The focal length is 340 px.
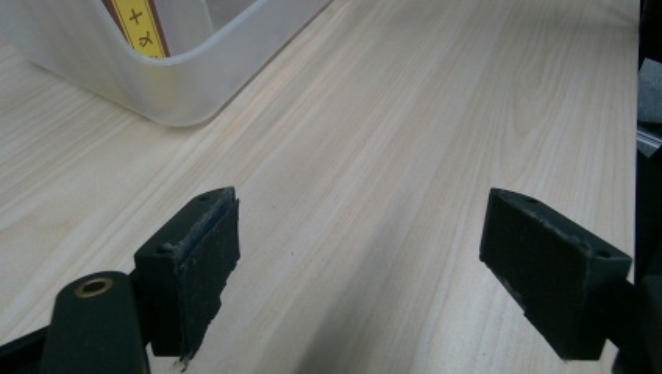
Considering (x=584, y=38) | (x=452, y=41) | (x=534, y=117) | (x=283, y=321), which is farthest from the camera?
(x=584, y=38)

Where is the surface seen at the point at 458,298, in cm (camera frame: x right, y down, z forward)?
(5.7, 5.0, 15.1)

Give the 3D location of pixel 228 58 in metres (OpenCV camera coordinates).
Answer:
(-0.050, -0.064, 0.166)

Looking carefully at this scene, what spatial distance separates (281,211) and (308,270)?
32mm

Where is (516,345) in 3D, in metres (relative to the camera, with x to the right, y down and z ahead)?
(0.078, 0.067, 0.142)

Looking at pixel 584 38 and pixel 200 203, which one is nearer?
pixel 200 203

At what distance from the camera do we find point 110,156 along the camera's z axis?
0.172 m

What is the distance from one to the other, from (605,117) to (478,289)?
0.550 ft

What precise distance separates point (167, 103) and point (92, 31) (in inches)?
1.53

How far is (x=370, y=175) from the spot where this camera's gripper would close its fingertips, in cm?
7.1

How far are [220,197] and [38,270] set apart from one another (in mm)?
114

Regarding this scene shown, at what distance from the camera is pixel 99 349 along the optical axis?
0.046 meters

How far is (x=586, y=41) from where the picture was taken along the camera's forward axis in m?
0.277

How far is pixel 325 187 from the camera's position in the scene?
17.5 centimetres

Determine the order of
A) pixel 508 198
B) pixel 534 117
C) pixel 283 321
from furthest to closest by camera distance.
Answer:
pixel 534 117, pixel 283 321, pixel 508 198

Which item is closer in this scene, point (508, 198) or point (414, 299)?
point (508, 198)

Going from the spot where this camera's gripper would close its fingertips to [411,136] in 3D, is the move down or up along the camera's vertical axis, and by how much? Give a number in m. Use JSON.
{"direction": "up", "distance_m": 0.038}

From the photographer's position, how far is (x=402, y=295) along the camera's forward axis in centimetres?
14.9

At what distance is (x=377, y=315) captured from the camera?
14.3 cm

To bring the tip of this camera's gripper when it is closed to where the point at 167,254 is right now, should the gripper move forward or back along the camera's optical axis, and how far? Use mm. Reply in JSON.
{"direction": "back", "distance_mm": 52}

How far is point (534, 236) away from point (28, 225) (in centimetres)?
19.2

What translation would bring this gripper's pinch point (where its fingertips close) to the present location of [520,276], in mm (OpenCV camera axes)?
(31, 12, -41)

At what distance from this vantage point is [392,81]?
0.224m

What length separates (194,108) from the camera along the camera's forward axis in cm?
16.9

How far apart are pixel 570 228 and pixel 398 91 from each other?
0.173 metres

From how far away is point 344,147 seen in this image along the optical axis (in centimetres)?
19.0

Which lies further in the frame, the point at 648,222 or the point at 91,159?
the point at 648,222
